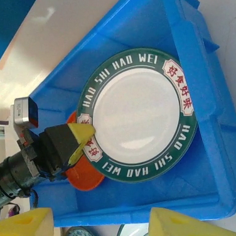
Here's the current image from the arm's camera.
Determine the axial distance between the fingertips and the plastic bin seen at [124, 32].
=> Still 27.2 centimetres.
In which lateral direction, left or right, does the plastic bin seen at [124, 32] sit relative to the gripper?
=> Hmm, right.
